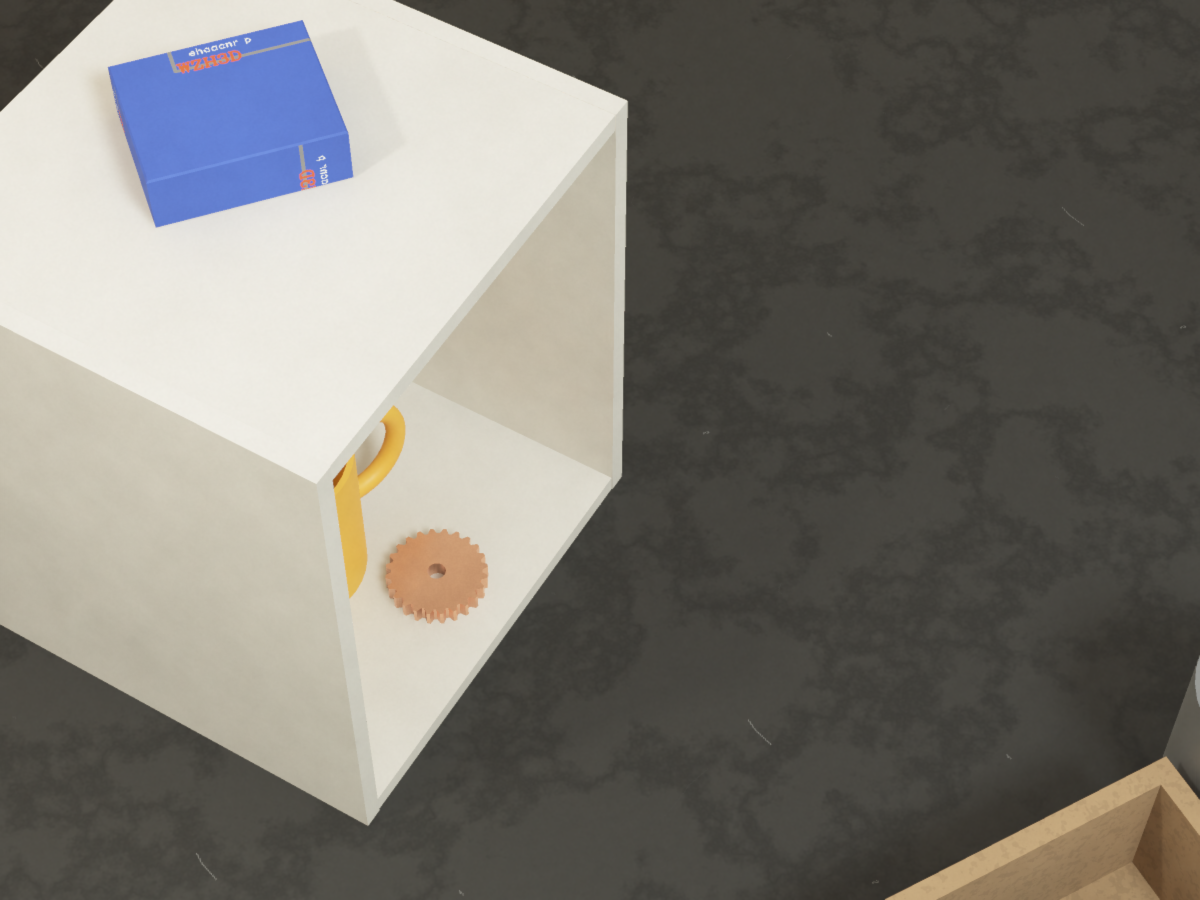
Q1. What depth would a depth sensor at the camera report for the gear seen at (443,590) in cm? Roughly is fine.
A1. 121 centimeters

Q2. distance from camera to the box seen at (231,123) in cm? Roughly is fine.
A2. 101 centimeters

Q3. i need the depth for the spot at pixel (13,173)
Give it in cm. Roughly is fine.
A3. 104 centimeters

